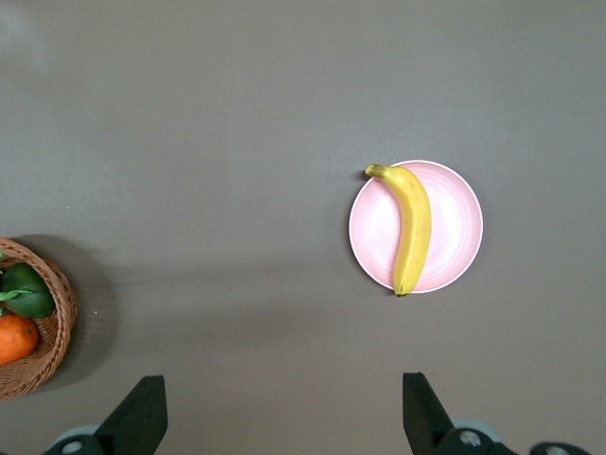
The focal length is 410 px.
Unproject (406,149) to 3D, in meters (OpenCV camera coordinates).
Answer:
(0.156, -0.117, 0.609)

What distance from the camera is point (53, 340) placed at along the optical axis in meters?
0.620

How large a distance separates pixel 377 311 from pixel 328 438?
0.222 m

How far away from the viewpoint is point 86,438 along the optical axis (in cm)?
10.9

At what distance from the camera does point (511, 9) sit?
0.589 m

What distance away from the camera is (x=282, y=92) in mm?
613

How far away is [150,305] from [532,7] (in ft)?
2.406

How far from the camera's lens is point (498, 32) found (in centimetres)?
59.2

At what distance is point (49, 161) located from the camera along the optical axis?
2.090 ft

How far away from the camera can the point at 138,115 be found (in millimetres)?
626

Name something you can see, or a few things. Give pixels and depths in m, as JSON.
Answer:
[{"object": "banana", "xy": [408, 228], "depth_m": 0.580}, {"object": "plate", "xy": [455, 228], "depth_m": 0.600}]

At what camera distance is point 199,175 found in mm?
626

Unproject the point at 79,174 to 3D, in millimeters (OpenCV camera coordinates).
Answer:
(-349, -82, 636)

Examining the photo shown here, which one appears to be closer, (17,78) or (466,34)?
(466,34)

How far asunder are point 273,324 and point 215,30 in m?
0.457

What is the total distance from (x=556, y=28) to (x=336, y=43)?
1.065 feet
